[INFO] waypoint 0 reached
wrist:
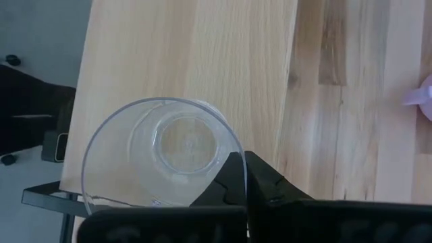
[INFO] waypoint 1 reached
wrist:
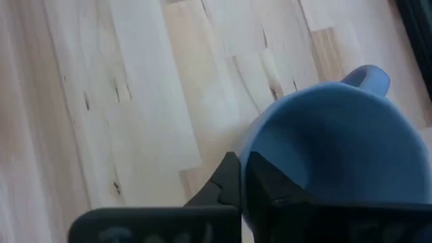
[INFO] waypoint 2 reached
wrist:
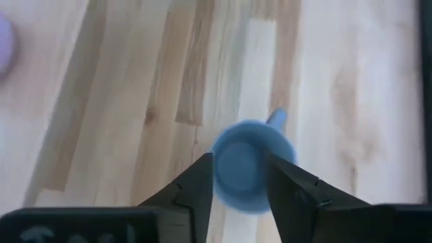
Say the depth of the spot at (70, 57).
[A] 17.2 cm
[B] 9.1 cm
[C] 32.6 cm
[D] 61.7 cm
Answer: [A] 17.2 cm
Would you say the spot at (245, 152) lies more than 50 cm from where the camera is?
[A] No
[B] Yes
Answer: [A] No
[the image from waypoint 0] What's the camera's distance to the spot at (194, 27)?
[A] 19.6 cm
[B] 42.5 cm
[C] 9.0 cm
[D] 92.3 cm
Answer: [A] 19.6 cm
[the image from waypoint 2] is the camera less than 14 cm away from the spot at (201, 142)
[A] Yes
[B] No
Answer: [B] No
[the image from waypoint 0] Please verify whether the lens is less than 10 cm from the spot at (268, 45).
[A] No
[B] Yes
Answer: [A] No
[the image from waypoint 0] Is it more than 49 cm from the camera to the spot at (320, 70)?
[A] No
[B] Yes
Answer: [A] No
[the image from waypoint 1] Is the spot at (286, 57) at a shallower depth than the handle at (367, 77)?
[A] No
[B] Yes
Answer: [A] No
